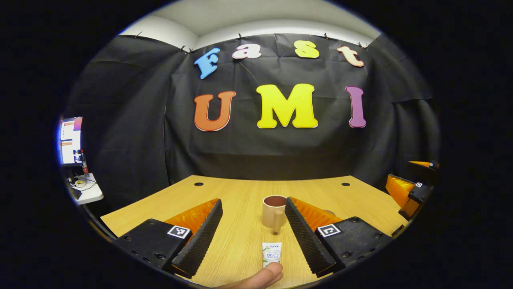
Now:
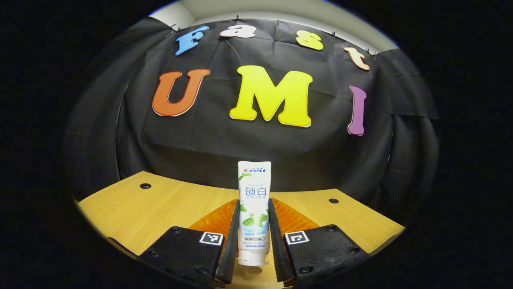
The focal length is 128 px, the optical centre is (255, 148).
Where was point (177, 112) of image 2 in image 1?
[218, 127]
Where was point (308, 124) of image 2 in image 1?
[316, 125]
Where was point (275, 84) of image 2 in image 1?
[286, 97]
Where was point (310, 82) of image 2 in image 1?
[312, 91]
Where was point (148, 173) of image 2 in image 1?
[197, 175]
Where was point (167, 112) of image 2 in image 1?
[209, 128]
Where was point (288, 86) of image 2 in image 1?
[296, 97]
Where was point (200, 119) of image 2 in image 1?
[236, 131]
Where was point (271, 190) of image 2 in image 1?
[295, 179]
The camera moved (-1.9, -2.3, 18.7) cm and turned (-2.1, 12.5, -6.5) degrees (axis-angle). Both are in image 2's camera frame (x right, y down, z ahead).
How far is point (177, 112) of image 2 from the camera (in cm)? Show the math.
Same point in image 1: (218, 127)
Lens distortion: too large to triangulate
Depth ~ 45.8 cm
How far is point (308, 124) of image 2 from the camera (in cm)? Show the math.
Same point in image 1: (316, 125)
Lens distortion: too large to triangulate
Depth ~ 48.3 cm
